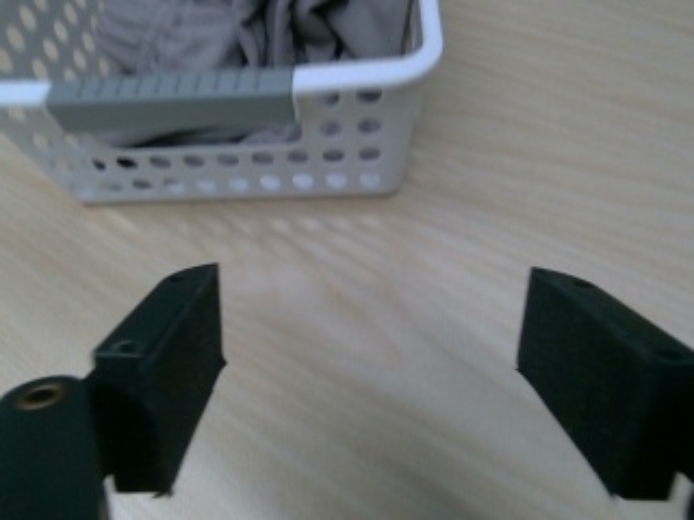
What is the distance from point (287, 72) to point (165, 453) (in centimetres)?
11.7

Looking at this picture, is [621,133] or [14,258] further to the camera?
[621,133]

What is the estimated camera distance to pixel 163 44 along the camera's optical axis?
8.18 inches

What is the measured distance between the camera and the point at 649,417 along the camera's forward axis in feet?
0.228

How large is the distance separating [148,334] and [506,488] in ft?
0.425

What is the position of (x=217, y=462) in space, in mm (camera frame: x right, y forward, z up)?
(-44, 159, -69)

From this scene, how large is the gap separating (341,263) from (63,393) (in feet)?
0.460

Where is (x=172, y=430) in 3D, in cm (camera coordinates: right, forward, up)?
(-2.8, 7.3, -2.7)

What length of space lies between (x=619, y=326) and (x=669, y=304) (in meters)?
0.130

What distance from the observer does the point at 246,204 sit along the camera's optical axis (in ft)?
0.706

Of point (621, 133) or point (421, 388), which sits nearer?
point (421, 388)

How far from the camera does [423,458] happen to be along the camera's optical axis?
157 mm

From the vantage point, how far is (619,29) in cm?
26.9

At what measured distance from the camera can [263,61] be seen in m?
0.201

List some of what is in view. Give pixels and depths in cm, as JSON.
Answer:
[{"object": "cloth", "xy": [191, 27], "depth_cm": 20.9}, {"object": "basket", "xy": [191, 172], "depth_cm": 19.7}]

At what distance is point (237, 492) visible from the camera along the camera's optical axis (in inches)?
6.05

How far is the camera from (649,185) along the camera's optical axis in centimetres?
21.0

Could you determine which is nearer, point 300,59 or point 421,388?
point 421,388
